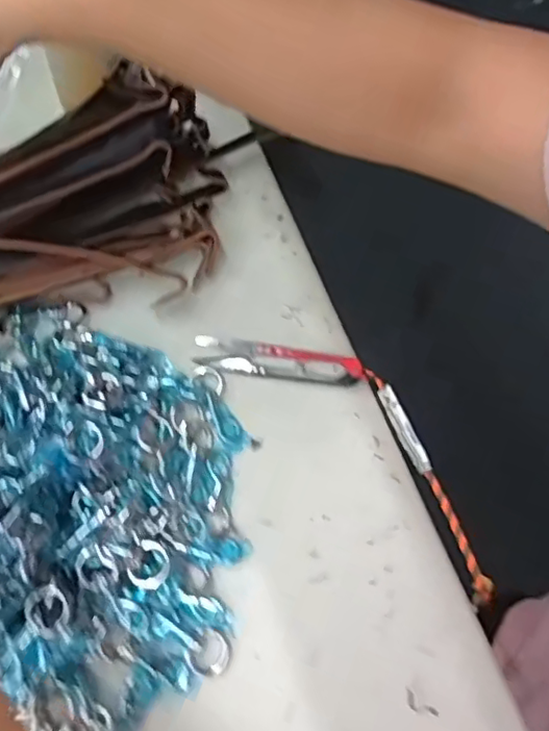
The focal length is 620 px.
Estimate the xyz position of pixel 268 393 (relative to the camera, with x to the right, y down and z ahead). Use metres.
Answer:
(-0.004, 0.017, 0.392)

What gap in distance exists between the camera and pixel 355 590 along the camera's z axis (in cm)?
34.5

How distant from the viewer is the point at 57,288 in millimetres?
408

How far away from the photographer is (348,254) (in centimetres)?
132.4

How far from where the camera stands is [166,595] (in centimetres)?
33.6

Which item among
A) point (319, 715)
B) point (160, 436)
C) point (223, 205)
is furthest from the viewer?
point (223, 205)

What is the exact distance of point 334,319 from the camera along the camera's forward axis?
409 millimetres

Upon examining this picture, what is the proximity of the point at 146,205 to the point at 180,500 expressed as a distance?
0.209 meters

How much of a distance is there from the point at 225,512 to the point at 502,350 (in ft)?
3.621

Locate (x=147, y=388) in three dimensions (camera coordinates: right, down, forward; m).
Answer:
(-0.078, 0.014, 0.383)

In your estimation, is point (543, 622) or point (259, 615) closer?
point (259, 615)

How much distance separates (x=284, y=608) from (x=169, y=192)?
0.278 m

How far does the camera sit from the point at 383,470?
0.369m

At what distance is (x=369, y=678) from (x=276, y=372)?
0.180 m

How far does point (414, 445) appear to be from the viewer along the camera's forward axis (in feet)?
1.230

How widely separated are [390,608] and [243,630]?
80 millimetres

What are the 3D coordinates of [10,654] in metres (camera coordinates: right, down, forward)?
(-0.133, 0.145, 0.314)

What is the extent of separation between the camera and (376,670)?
329 mm

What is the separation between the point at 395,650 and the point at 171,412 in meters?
0.181

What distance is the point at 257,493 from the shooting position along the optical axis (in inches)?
14.41

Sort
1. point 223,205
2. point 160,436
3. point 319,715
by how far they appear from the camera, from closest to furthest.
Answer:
point 319,715 < point 160,436 < point 223,205

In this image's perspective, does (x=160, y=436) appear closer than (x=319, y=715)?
No
